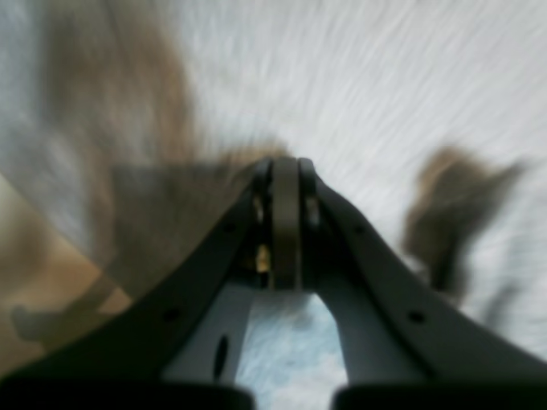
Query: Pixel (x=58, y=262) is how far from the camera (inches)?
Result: ~5.7 inches
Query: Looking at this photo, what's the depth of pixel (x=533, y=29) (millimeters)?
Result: ~124 millimeters
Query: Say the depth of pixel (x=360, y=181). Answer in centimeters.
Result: ~13.5 centimeters
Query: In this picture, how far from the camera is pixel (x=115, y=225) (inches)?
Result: ~5.6 inches
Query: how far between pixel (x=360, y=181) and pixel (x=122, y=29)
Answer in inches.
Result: ~4.8 inches
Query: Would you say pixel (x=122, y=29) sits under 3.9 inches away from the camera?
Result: No
